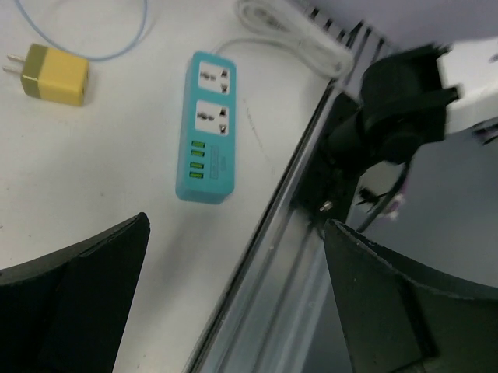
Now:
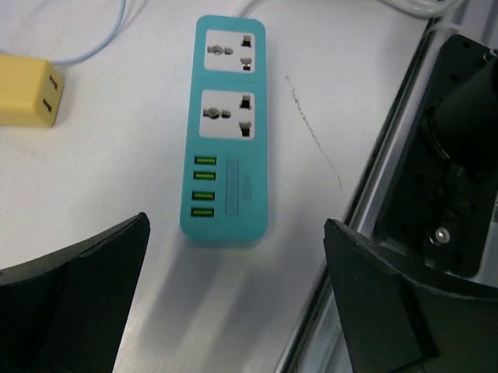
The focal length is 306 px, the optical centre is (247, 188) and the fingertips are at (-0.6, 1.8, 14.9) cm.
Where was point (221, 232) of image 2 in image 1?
[207, 188]
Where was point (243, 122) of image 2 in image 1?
[222, 124]
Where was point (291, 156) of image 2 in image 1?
[244, 150]
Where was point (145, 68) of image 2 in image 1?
[150, 76]
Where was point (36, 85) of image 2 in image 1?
[81, 77]
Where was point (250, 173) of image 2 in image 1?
[225, 155]
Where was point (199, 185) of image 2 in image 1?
[194, 158]
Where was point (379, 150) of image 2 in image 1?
[296, 154]
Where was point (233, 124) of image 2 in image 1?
[215, 124]
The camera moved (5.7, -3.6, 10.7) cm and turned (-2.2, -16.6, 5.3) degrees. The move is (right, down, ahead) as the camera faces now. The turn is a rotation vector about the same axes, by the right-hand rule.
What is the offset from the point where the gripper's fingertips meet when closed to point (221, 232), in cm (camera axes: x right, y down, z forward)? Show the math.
Match in image 1: (207, 188)
Lens distortion: small
With the camera's turn undone = (207, 188) rotated by (2.2, 16.6, -5.3) degrees = (296, 176)
Disparity in x = 296 - 221 = 75 px
Pixels from centre = 296 - 247 = 49 px
Depth = (focal length * move right - pixels from centre * move ahead) / disparity = (306 * 5.7 - 49 * 10.7) / 75 = (1744.2 - 524.3) / 75 = 1219.9 / 75 = 16.3 cm
Right of the camera = (x - centre x) * depth / focal length = (221 - 247) * 16.3 / 306 = -1.4 cm
Down from the camera = (y - centre y) * depth / focal length = (232 - 188) * 16.3 / 306 = 2.3 cm
From the fingertips = (right, down, depth) - fingertips = (-1.4, 2.3, 16.3) - (-0.6, 1.8, 14.9) = (-0.8, 0.5, 1.4) cm
Would closing now pinch that exact spot? maybe
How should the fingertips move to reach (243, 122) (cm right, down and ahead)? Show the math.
Match in image 1: (222, 124)
Lens distortion: small
With the camera's turn undone = (222, 124) rotated by (2.2, 16.6, -5.3) degrees = (305, 109)
Disparity in x = 305 - 243 = 62 px
Pixels from centre = 305 - 247 = 58 px
Depth = (focal length * move right - pixels from centre * move ahead) / disparity = (306 * 5.7 - 58 * 10.7) / 62 = (1744.2 - 620.6) / 62 = 1123.6 / 62 = 18.1 cm
Right of the camera = (x - centre x) * depth / focal length = (243 - 247) * 18.1 / 306 = -0.2 cm
Down from the camera = (y - centre y) * depth / focal length = (122 - 188) * 18.1 / 306 = -3.9 cm
From the fingertips = (right, down, depth) - fingertips = (-0.2, -3.9, 18.1) - (-0.6, 1.8, 14.9) = (0.4, -5.7, 3.2) cm
Would closing now pinch that exact spot? no
